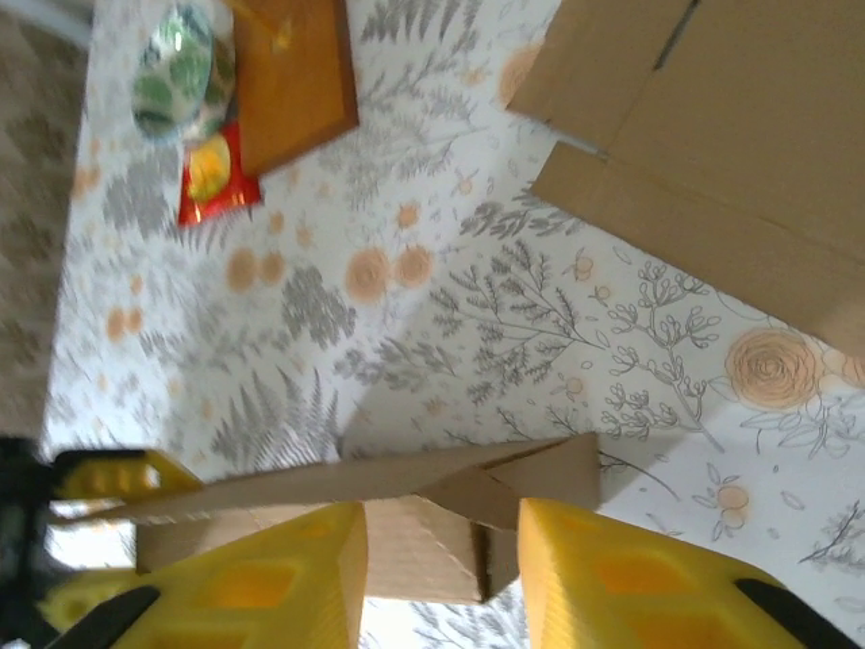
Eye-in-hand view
Does the TCP fall short of the cardboard at (719, 108) after 100 mm along its heading? Answer yes or no.
yes
What left-right shift would put the TCP in line with the cardboard at (719, 108)?
right: 144 mm
